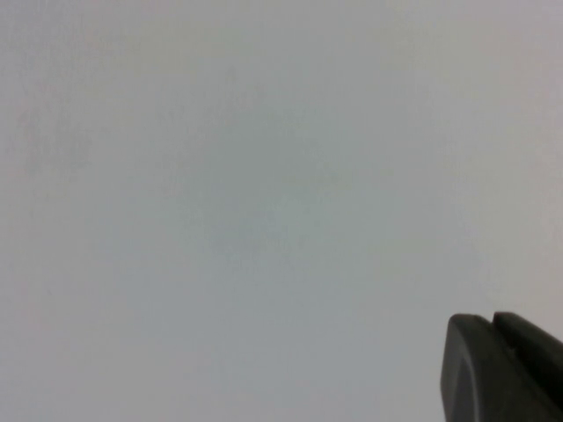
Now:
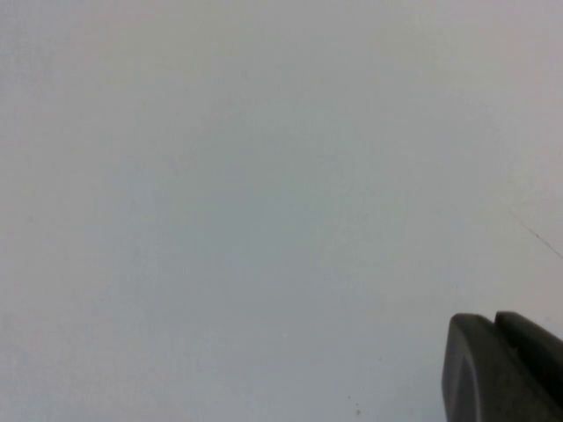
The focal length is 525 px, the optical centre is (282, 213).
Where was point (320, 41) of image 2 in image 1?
[327, 142]
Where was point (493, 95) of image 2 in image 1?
[481, 199]
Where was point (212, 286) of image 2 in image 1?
[211, 360]
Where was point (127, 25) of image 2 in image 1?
[158, 118]
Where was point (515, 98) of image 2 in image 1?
[502, 204]
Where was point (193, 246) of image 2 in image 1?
[196, 320]
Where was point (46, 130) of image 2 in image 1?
[75, 204]
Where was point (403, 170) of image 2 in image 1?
[398, 261]
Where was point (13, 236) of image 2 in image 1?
[31, 299]
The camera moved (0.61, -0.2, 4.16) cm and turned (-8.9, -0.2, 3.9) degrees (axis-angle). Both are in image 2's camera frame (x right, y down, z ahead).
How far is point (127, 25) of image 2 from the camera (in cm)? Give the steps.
Match in image 1: (158, 118)
Lens distortion: small
Corrected for the turn = (158, 118) rotated by (8.9, 0.2, -3.9) degrees = (146, 40)
Disparity in x = 146 − 127 = 19 px
Pixels from centre = 146 − 282 = -136 px
Depth = (focal length × move right − pixels from centre × move ahead) ÷ disparity = (525 × 0.61 − (-136) × 4.16) ÷ 19 = (320.25 − (-565.76)) ÷ 19 = 886.01 ÷ 19 = 46.6 cm
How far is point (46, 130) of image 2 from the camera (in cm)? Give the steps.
Match in image 1: (75, 204)
Lens distortion: small
Corrected for the turn = (75, 204) rotated by (8.9, 0.2, -3.9) degrees = (72, 136)
Disparity in x = 72 − 46 = 26 px
Pixels from centre = 72 − 282 = -210 px
Depth = (focal length × move right − pixels from centre × move ahead) ÷ disparity = (525 × 0.61 − (-210) × 4.16) ÷ 26 = (320.25 − (-873.6)) ÷ 26 = 1193.85 ÷ 26 = 45.9 cm
